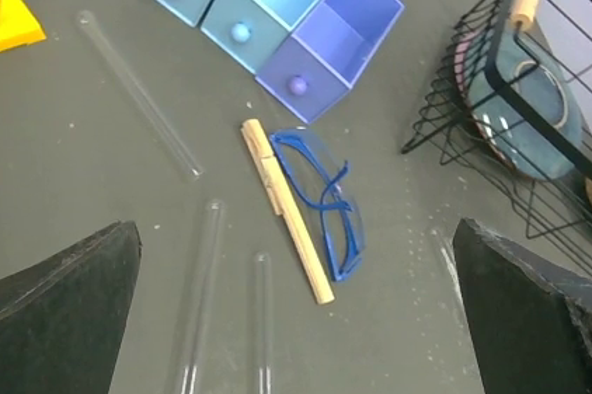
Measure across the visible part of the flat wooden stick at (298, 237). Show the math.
Real span ≈ 17.9 cm
Edges: (246, 120), (328, 303)
Apparent span = √((328 − 246)² + (303 − 120)²) = 201 px
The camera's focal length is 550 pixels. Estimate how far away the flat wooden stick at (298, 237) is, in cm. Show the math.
Distance from the camera = focal length × real span ÷ apparent span = 550 × 17.9 ÷ 201 = 49.0 cm
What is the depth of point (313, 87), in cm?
52.4
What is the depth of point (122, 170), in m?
0.442
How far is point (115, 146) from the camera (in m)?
0.449
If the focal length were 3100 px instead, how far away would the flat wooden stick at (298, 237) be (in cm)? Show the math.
Distance from the camera = focal length × real span ÷ apparent span = 3100 × 17.9 ÷ 201 = 276.1 cm
